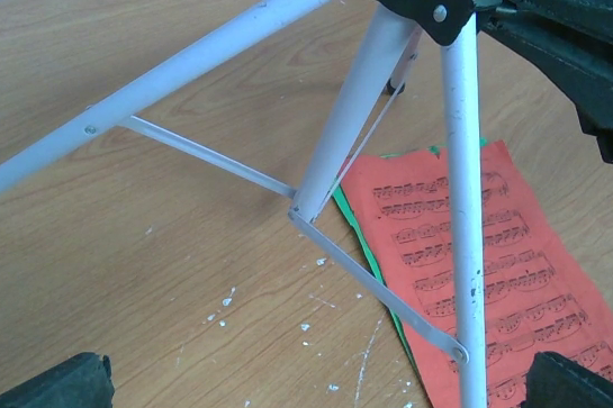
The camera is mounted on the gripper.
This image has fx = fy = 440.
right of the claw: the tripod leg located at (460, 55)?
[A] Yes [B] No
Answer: [A]
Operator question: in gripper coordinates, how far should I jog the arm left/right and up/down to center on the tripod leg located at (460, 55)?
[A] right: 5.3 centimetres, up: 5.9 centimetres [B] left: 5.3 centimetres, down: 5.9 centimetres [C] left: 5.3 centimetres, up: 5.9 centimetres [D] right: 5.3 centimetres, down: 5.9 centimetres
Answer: [A]
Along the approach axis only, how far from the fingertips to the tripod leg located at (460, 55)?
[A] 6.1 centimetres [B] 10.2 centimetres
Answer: [B]
